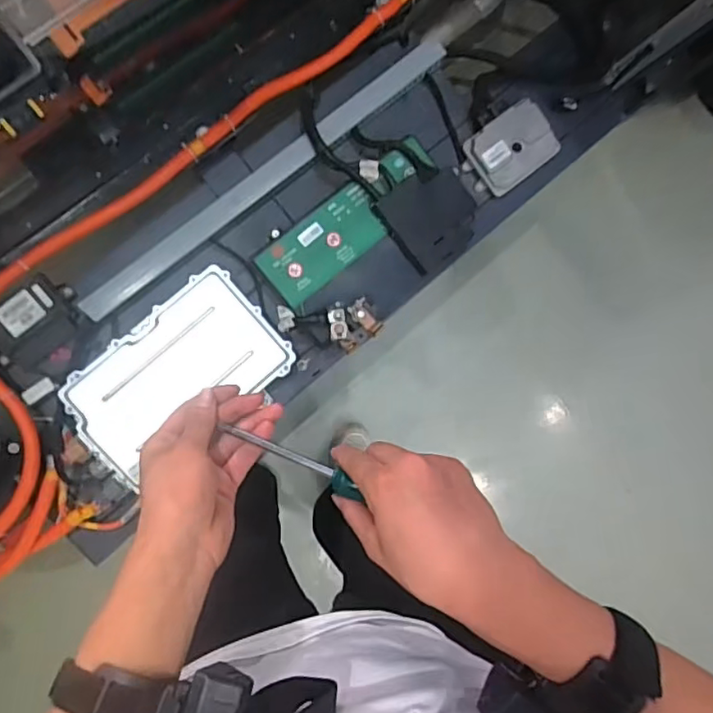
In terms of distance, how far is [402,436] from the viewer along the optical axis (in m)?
1.376

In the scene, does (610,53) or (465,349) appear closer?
(610,53)

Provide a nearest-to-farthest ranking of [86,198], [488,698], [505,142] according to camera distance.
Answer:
[488,698], [86,198], [505,142]

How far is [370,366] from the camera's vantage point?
1.376 m

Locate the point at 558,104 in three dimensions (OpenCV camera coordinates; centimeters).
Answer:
(37.3, -46.6, 108.0)

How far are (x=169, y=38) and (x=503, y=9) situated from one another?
93.4 centimetres

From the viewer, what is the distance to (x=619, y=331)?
1.357 meters

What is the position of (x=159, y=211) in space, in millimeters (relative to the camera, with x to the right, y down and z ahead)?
(-330, -243, 978)

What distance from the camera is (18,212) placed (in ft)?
3.023

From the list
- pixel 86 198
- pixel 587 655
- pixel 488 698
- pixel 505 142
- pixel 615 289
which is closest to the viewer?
pixel 587 655

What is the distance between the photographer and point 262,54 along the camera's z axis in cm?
94.8

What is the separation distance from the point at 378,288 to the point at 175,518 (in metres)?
0.682

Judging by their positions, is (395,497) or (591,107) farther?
(591,107)

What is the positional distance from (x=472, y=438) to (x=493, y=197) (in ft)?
2.002

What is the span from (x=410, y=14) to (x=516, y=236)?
1.760 ft

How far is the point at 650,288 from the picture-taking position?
4.295 feet

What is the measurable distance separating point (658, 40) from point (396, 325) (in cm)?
72.6

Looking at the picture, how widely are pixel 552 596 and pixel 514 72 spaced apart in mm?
993

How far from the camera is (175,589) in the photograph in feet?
1.148

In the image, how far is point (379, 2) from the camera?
3.212 feet

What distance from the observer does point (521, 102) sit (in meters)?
1.031

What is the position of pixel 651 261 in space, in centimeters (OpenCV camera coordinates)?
(66.6, -21.6, 132.0)

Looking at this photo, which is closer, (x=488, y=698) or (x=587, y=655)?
(x=587, y=655)
